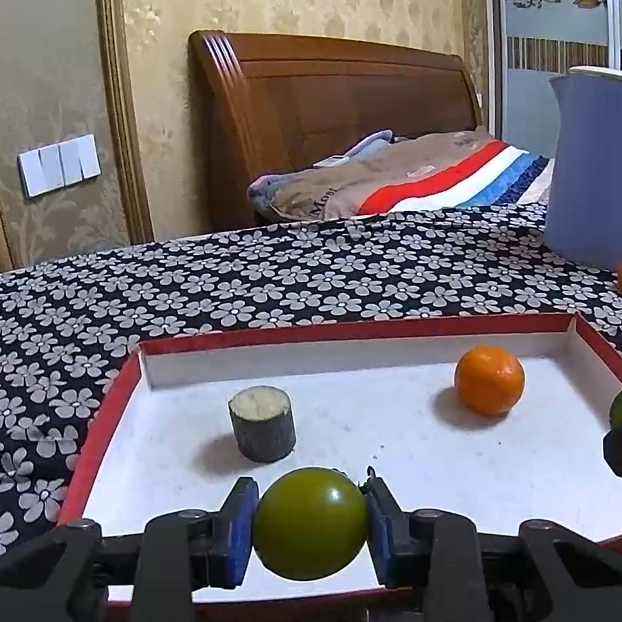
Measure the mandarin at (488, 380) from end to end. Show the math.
Actual size ≈ 4.2 cm
Endpoints: (483, 414), (495, 346)
Size in the image = √((495 - 483)² + (414 - 346)²) = 69 px
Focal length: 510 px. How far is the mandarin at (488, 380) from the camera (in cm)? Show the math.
Distance from the camera = focal length · actual size / size in the image = 510 · 4.2 / 69 = 31.0 cm
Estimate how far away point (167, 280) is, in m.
0.512
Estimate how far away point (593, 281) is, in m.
0.476
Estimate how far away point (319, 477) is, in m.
0.136
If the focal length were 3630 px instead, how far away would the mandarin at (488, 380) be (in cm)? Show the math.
Distance from the camera = focal length · actual size / size in the image = 3630 · 4.2 / 69 = 221.0 cm
